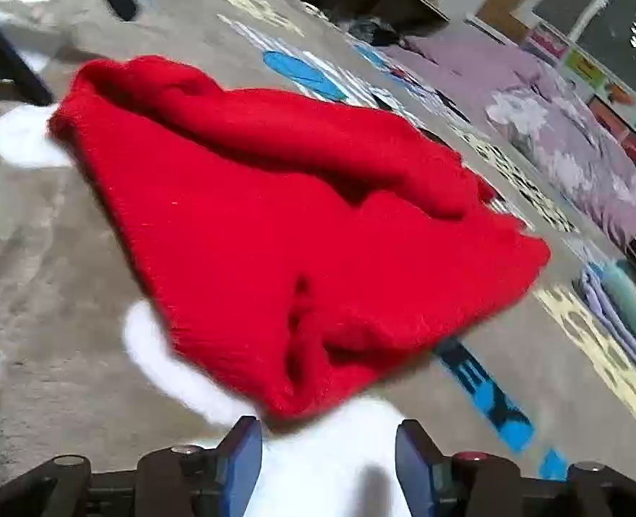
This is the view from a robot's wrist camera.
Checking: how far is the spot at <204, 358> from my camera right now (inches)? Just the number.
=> 6.2
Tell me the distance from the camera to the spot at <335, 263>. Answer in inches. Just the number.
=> 9.0
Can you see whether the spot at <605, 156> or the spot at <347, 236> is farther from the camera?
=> spot at <605, 156>
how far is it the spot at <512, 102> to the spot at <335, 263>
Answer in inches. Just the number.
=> 58.6
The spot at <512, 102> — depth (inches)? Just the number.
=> 59.6
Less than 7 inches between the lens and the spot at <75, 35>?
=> No.
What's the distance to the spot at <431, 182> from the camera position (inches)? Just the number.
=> 12.9
